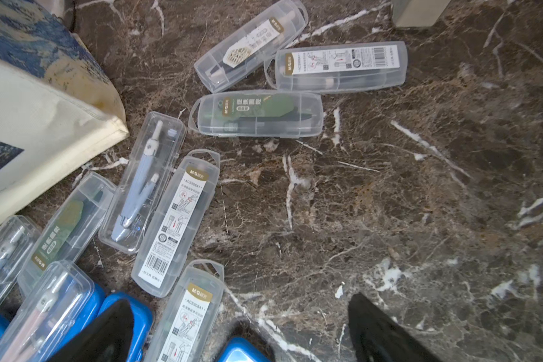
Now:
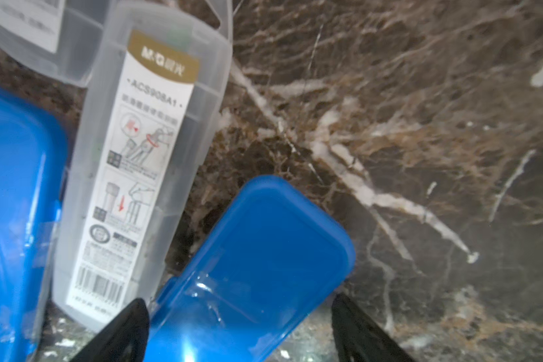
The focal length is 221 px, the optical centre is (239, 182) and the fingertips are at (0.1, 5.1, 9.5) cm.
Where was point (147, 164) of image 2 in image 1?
[189, 333]
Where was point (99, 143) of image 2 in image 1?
[170, 323]
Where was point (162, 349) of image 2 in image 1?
out of view
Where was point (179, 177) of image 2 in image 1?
[201, 340]
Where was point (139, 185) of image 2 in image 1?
[184, 343]
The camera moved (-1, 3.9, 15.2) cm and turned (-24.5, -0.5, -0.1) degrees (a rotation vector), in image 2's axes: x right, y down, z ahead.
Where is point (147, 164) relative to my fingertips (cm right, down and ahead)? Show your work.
Match in image 1: (189, 333)
Lens distortion: small, but non-square pixels can throw off triangulation
Depth ≈ 7.9 cm
Right of the camera = (x - centre x) * depth / focal length = (147 - 239) * 7.9 / 221 = -3.3 cm
Down from the camera = (y - centre y) * depth / focal length = (164 - 182) * 7.9 / 221 = -0.6 cm
Offset = (right, down, depth) - fingertips = (-3.3, -0.6, 7.9) - (0.1, 5.1, 9.5) = (-3.4, -5.7, -1.6) cm
Would closing now pinch that exact spot? no
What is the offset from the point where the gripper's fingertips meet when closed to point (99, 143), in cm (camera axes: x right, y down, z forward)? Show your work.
Match in image 1: (170, 323)
Lens distortion: small
With the camera's turn undone = (170, 323) rotated by (24.5, 0.5, 0.1) degrees = (182, 213)
Parallax in x = 182 - 99 = 83 px
Pixels from centre = 182 - 239 = -57 px
Depth = (focal length * move right - pixels from centre * move ahead) / parallax = (221 * (-1) - (-57) * 15.2) / 83 = (-221 - (-866.4)) / 83 = 645.4 / 83 = 7.8 cm
Right of the camera = (x - centre x) * depth / focal length = (99 - 239) * 7.8 / 221 = -4.9 cm
Down from the camera = (y - centre y) * depth / focal length = (143 - 182) * 7.8 / 221 = -1.4 cm
Offset = (right, down, depth) - fingertips = (-4.9, -1.4, 7.8) - (0.1, 5.1, 9.5) = (-5.0, -6.5, -1.7) cm
Would closing now pinch that exact spot? no
